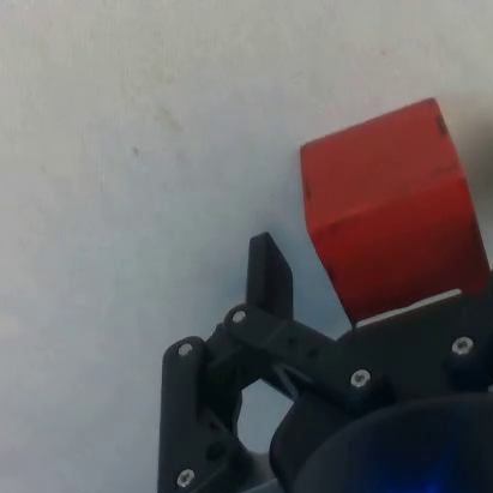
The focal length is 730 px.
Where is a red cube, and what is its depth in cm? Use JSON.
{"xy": [392, 224], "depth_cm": 21.9}
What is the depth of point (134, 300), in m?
0.301
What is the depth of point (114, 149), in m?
0.253
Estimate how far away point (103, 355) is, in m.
0.321
